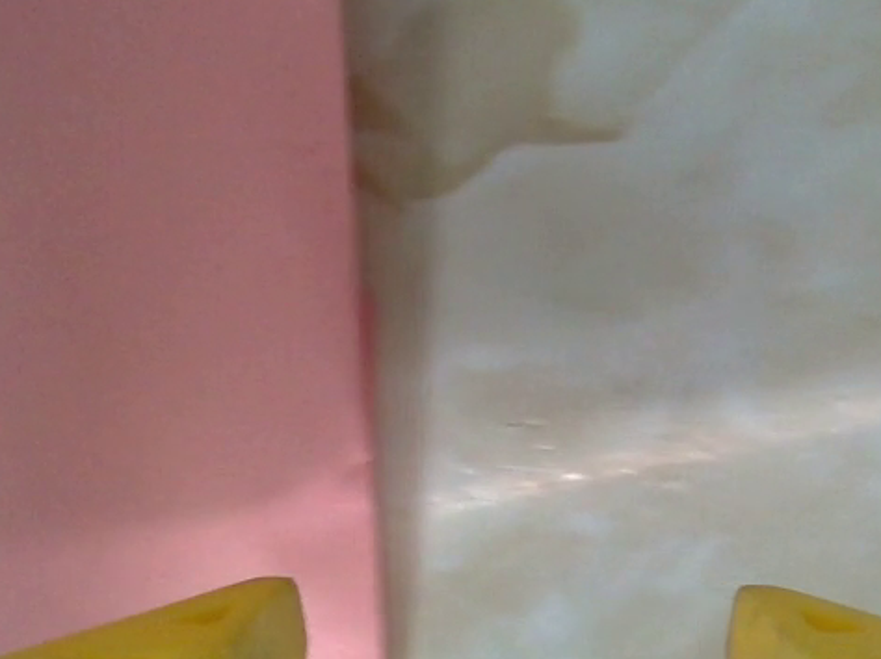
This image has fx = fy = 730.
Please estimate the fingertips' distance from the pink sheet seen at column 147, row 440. Roughly 7.4 centimeters.
